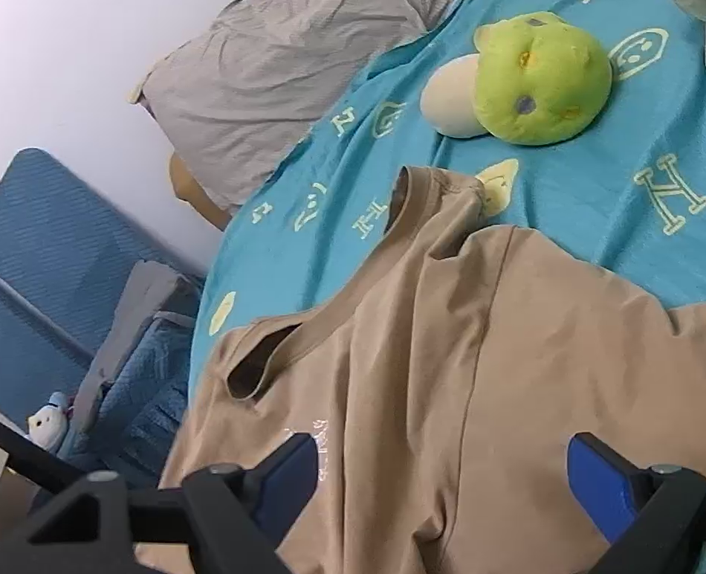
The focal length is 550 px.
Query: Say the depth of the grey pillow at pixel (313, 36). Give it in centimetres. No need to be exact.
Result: About 91 cm.
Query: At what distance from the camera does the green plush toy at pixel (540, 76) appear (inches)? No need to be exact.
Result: About 15 in.
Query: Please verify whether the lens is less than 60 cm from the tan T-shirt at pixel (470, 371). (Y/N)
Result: Y.
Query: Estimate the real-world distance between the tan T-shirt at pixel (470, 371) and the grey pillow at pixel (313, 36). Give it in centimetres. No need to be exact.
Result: About 80 cm.
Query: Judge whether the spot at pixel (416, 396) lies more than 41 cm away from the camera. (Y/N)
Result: N.
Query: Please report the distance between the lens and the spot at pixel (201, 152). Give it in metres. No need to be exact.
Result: About 1.03 m.
